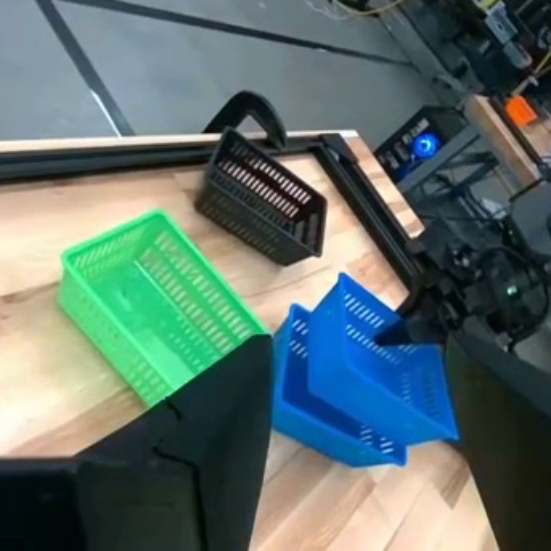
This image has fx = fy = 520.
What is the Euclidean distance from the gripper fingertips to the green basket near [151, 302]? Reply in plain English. The fingertips are 38.7 centimetres from the green basket near [151, 302].
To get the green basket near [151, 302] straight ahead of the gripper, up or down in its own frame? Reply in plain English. For pointing at the green basket near [151, 302], the required vertical shift in the end effector's frame is down.
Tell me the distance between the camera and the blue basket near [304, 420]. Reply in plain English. Depth: 45.4 centimetres.
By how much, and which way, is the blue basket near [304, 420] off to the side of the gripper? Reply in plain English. 1.8 centimetres to the left.
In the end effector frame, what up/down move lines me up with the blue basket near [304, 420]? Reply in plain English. Just 22.4 centimetres down.
